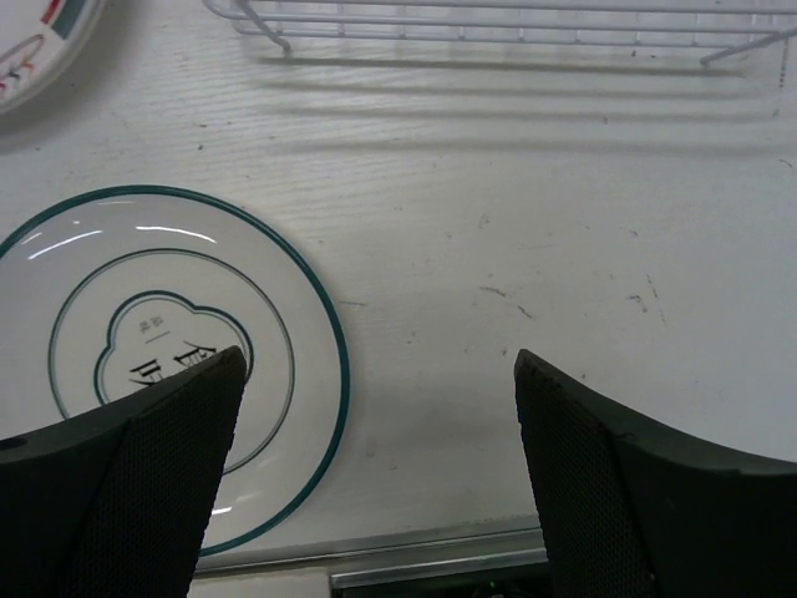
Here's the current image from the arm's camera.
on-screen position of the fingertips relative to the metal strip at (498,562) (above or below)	Above
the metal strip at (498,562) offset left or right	Right 0.068 m
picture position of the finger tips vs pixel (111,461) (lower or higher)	Higher
